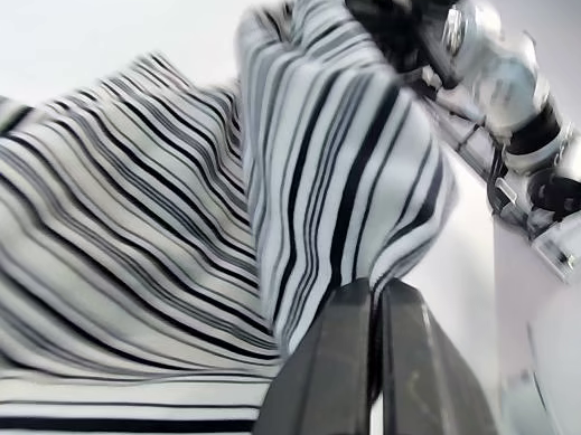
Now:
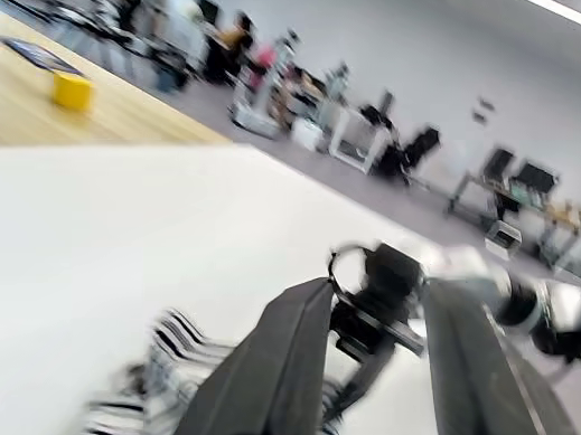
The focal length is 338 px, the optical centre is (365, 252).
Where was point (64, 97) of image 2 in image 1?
out of view
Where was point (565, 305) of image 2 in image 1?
[571, 169]
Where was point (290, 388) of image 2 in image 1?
on the gripper
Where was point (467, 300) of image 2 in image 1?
on the gripper
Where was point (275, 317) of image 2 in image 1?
on the gripper
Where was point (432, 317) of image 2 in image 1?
on the gripper
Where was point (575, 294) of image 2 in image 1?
out of view
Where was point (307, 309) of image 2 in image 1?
on the gripper
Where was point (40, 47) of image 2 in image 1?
out of view
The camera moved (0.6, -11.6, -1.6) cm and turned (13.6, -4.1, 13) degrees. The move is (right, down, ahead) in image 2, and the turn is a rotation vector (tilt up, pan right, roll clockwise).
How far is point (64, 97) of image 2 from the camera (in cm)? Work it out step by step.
In image 1: out of view, so can't triangulate
Estimated depth ≈ 59.6 cm
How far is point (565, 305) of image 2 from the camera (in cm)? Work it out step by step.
In image 1: (571, 169)
Lens distortion: small
Corrected for the turn = (571, 169) rotated by (-13.6, 4.1, -13) degrees = (580, 202)
Disparity in y = 202 − 305 = -103 px
Pixels from centre = 202 − 252 = -50 px
Depth = (focal length × move down − pixels from centre × move ahead) ÷ disparity = (338 × (-11.6) − (-50) × (-1.6)) ÷ (-103) = (-3920.8 − 80) ÷ (-103) = -4000.8 ÷ (-103) = 38.8 cm
